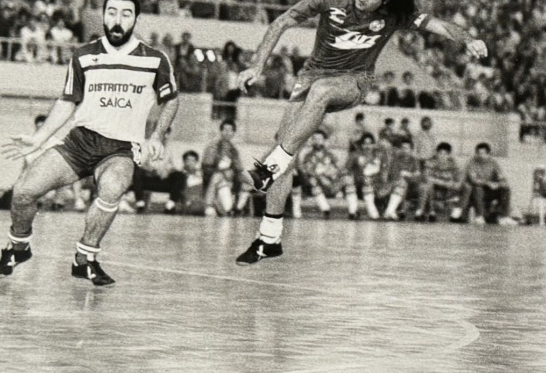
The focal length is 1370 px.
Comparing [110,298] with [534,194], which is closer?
[110,298]

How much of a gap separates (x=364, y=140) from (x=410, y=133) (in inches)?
53.2

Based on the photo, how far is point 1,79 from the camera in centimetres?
2524

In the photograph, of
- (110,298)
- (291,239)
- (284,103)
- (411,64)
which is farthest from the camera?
(411,64)

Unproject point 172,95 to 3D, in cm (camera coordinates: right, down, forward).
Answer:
(-69, -62, 946)

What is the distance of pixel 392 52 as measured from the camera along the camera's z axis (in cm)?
3215

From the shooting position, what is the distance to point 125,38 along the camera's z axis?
9.31m

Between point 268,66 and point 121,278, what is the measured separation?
1742 cm

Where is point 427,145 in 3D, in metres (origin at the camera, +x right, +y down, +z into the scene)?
(2.92, -0.78, 25.82)

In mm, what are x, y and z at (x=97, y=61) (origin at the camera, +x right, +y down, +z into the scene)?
(-1187, -845, 9294)

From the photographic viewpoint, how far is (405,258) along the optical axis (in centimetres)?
1356

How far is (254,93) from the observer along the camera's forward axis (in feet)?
86.8

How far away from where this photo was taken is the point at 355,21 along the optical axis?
32.7ft

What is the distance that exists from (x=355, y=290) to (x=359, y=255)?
4.10 meters

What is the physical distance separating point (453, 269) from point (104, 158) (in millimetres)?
4241

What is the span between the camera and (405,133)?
25.3 meters

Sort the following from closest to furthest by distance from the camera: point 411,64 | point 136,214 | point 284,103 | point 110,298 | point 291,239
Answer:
point 110,298 < point 291,239 < point 136,214 < point 284,103 < point 411,64

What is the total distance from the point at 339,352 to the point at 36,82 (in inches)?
781

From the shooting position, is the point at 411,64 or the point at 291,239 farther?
the point at 411,64

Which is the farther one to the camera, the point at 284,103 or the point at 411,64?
the point at 411,64

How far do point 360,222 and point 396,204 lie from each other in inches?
91.1

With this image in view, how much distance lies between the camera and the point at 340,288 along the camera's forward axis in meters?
9.60

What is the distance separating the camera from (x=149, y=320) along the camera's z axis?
7.29 m
